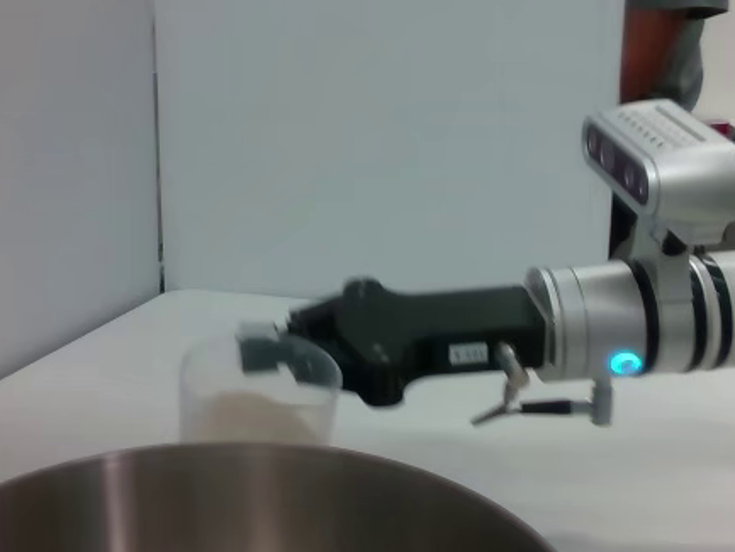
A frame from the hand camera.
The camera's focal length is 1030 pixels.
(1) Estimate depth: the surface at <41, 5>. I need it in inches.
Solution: 28.8 inches
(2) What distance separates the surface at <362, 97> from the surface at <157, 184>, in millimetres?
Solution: 204 millimetres
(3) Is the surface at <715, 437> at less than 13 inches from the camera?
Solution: no
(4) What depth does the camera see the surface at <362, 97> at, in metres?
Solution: 0.861 metres
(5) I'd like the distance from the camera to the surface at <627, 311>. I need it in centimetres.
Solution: 48.4 centimetres
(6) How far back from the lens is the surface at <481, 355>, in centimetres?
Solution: 49.1 centimetres
